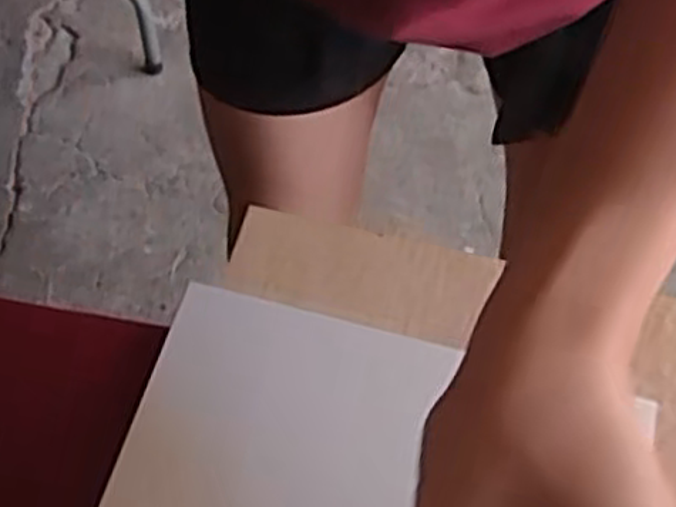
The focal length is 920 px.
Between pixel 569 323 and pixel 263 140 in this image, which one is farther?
pixel 263 140

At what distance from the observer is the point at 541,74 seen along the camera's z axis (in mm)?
580

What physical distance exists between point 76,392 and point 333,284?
0.120m

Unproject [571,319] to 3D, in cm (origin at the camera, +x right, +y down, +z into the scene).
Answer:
(6.3, 1.9, 25.9)

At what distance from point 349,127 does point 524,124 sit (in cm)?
11.7

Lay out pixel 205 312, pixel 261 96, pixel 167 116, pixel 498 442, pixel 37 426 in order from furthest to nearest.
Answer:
1. pixel 167 116
2. pixel 261 96
3. pixel 205 312
4. pixel 37 426
5. pixel 498 442

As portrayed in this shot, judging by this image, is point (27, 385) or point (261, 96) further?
point (261, 96)

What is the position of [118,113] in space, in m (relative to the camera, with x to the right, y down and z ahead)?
(-0.351, -0.223, 1.481)

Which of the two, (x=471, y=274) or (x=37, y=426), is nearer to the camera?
(x=37, y=426)

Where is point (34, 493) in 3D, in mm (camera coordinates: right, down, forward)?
(-111, 88, 323)

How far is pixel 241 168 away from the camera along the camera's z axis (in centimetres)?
65.1

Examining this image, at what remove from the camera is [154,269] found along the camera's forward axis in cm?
129.6

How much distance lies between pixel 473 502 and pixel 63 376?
0.180 m

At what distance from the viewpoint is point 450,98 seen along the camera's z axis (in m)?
1.528

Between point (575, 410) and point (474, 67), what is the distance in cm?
137.2

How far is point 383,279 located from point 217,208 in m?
0.984

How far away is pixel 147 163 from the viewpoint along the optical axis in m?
1.418

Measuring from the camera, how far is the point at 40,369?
345mm

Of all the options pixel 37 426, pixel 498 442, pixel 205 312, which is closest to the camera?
pixel 498 442

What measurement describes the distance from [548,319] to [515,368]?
0.017m

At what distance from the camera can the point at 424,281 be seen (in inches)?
15.95

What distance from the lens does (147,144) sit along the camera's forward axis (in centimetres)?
144.0

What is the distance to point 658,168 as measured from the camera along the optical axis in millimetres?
274
